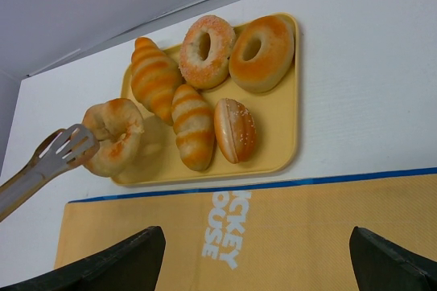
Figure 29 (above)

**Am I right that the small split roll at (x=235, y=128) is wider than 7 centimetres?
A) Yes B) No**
B

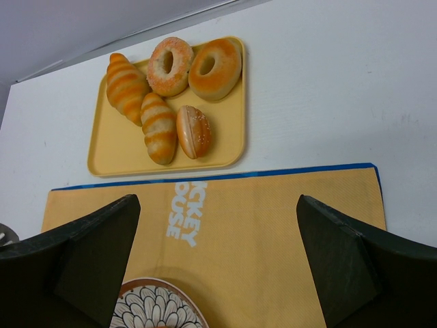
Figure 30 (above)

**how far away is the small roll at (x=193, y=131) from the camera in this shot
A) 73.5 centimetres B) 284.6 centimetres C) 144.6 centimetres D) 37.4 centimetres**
D

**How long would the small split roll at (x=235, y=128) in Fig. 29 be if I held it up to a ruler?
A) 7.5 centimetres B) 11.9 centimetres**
A

